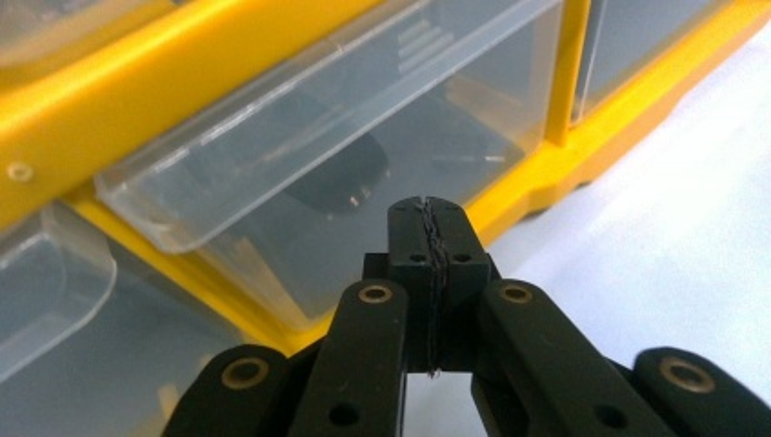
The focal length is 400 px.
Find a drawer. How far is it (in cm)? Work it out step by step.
Pixel: (397, 141)
Endpoints: (199, 252), (555, 36)
Size in the image = √((555 − 199)² + (252 − 36)²) = 416 px
Actual size ≈ 10.2 cm
Distance = focal length × actual size ÷ size in the image = 400 × 10.2 ÷ 416 = 9.8 cm
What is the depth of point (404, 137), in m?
0.095
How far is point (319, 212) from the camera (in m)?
0.092
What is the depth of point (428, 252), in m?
0.079
